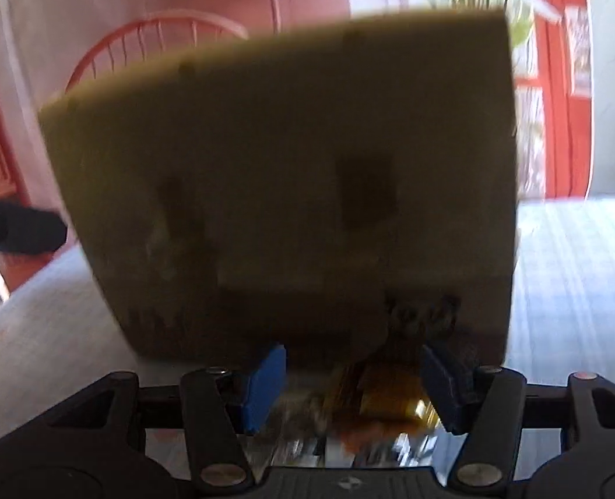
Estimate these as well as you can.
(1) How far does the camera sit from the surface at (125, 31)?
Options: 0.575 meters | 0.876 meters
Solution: 0.575 meters
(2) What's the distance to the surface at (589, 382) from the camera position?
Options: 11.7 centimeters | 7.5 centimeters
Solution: 7.5 centimeters
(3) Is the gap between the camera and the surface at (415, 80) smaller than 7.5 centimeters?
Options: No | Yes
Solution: No
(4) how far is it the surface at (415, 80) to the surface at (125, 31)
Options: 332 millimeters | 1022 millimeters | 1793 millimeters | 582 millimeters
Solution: 582 millimeters
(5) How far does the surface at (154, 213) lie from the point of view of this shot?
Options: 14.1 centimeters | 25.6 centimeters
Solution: 25.6 centimeters
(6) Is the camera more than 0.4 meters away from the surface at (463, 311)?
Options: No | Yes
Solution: No
